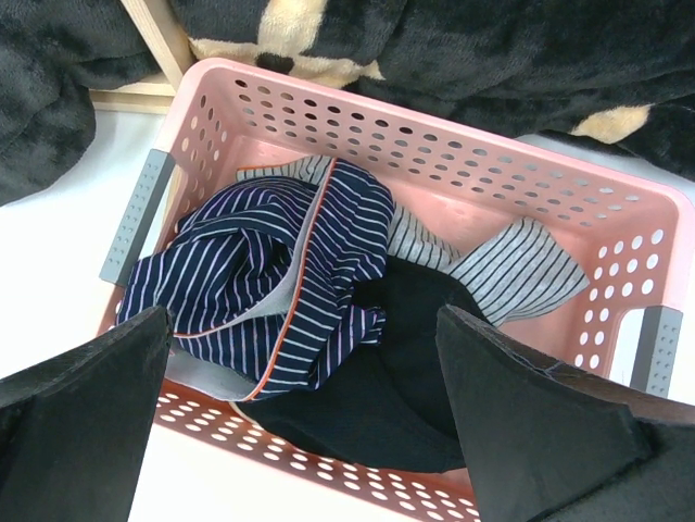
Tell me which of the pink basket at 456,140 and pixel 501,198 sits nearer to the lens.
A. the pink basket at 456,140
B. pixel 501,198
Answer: A.
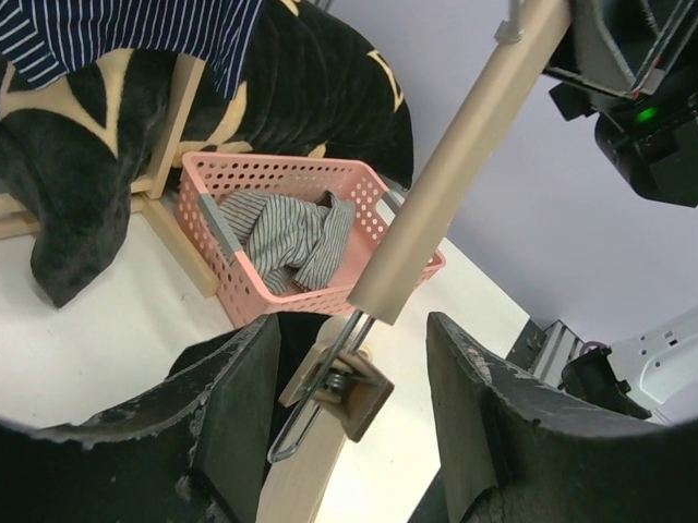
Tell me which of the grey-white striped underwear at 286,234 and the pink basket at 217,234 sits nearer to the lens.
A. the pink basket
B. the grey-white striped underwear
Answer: A.
